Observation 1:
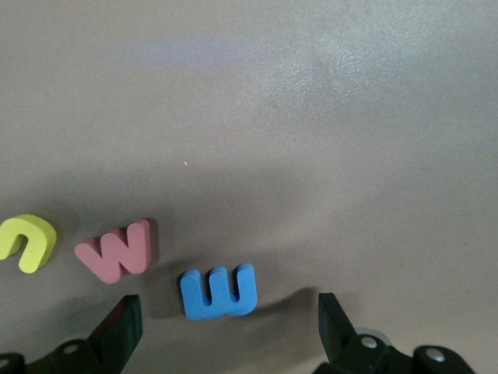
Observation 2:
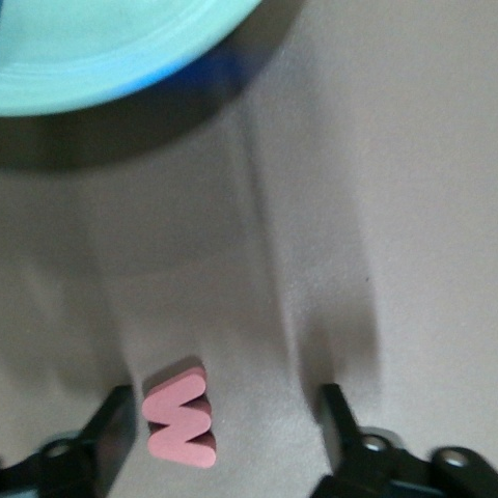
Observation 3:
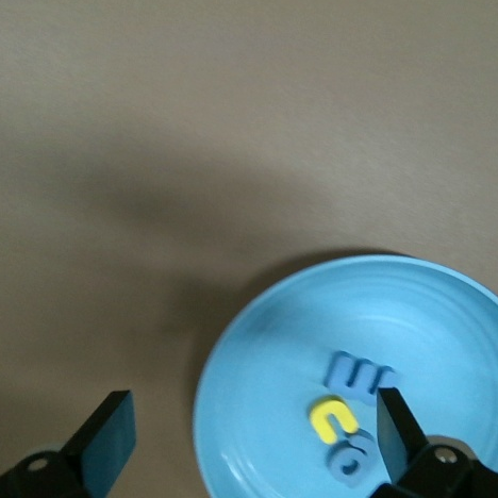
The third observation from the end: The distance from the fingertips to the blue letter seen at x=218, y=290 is 20 millimetres.
